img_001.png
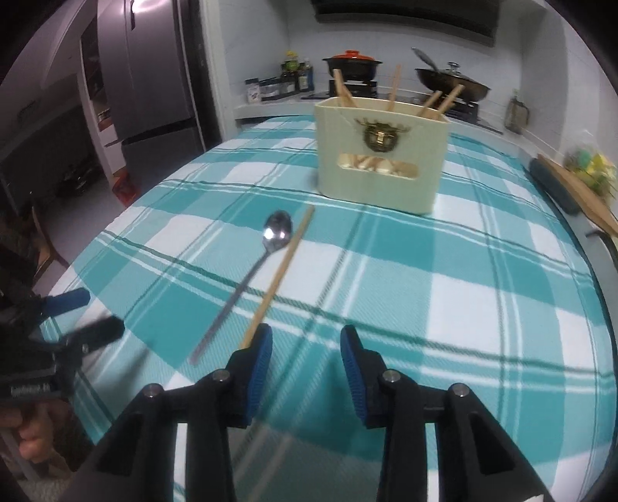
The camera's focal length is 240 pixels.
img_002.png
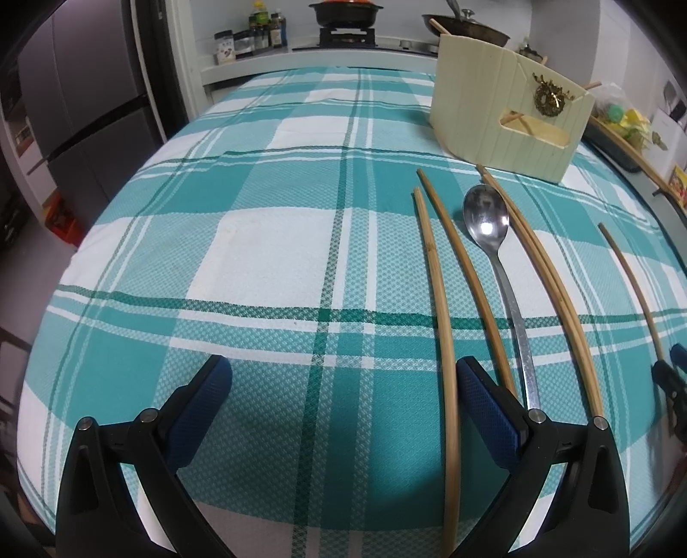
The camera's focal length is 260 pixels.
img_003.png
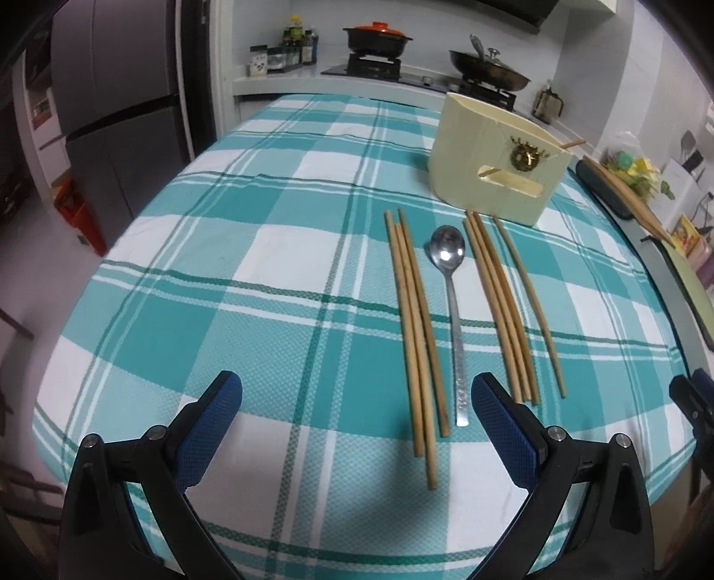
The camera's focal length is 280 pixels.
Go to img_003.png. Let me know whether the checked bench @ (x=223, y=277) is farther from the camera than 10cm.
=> Yes.
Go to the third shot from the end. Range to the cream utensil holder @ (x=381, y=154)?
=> 23.2cm.
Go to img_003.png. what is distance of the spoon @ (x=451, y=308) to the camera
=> 21.2cm.
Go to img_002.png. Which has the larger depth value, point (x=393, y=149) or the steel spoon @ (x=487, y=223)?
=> Point (x=393, y=149).
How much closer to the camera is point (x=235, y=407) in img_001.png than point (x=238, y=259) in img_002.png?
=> 7.6cm.
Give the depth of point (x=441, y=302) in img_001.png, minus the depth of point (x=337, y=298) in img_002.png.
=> 5.4cm.
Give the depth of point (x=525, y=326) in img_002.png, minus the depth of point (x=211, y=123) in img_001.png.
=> -62.5cm.
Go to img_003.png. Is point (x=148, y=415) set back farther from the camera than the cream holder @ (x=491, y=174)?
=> No.
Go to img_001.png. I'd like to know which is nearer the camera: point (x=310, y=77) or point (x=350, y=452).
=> Point (x=350, y=452).
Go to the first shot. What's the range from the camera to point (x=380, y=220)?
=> 26.4cm.
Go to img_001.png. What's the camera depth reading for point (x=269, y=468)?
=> 10.7cm.
